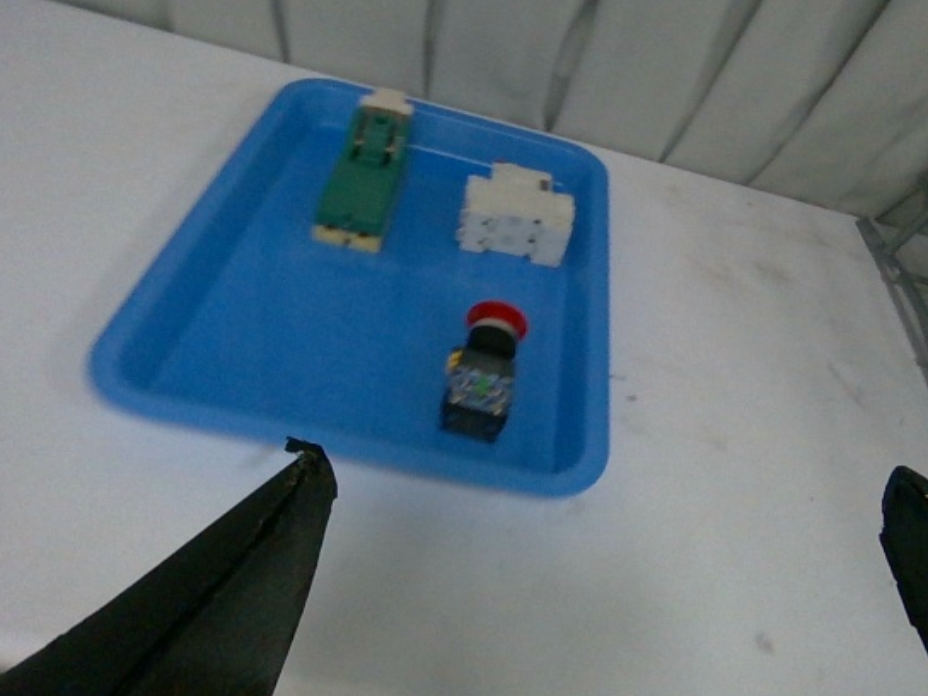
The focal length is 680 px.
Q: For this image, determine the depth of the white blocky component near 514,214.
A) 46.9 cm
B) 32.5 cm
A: A
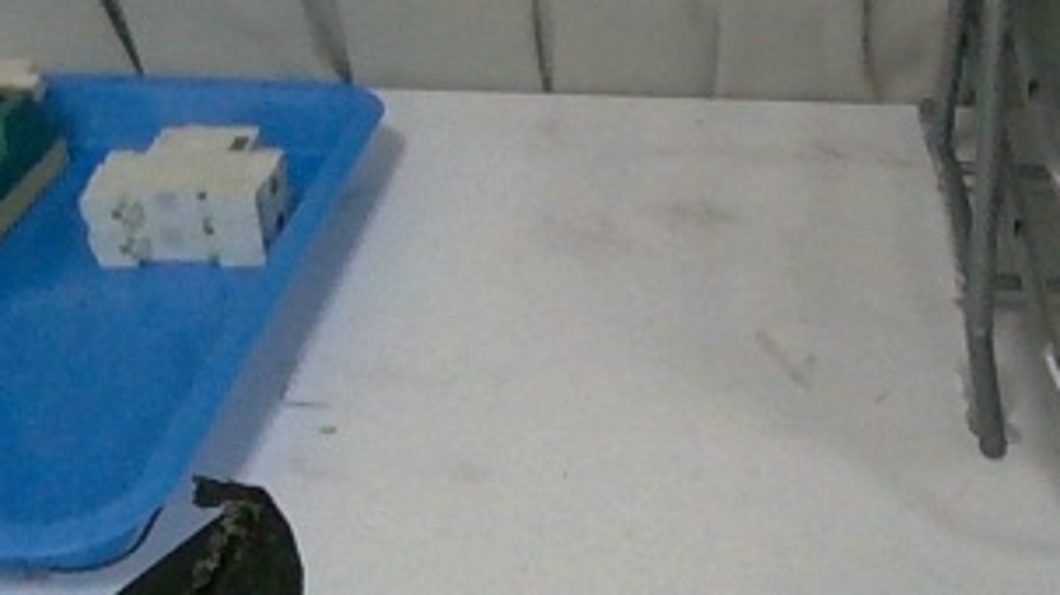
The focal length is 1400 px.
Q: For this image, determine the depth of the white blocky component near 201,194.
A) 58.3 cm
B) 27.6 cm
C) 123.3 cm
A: A
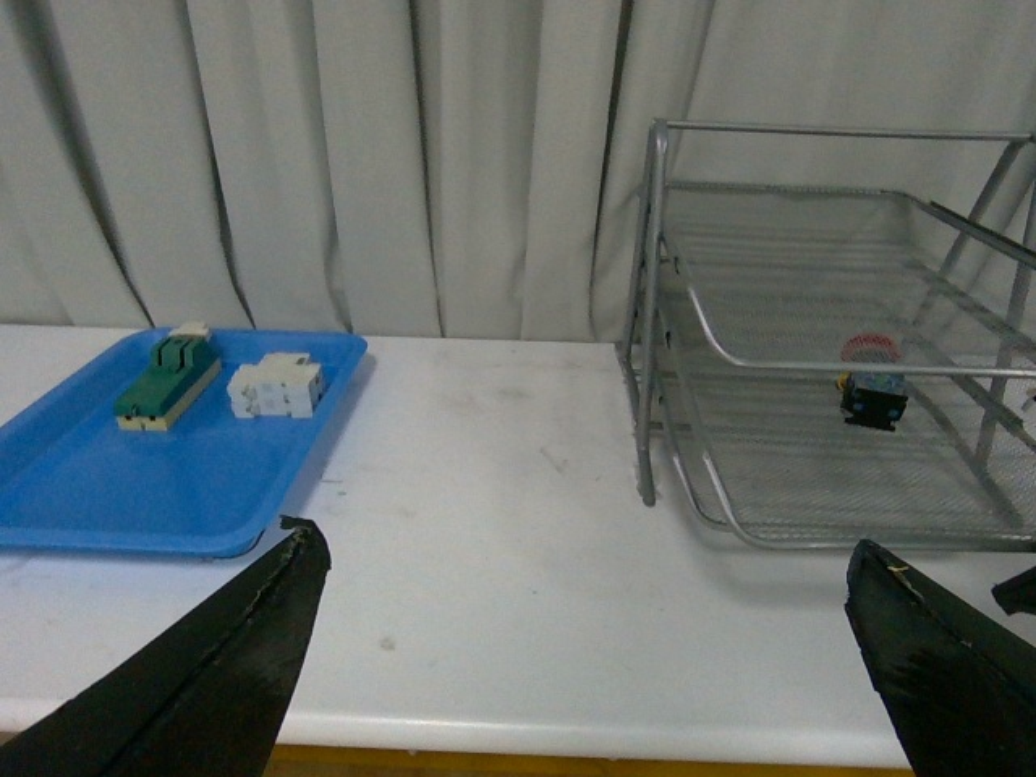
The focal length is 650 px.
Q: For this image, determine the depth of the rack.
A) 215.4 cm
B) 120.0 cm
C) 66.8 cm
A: C
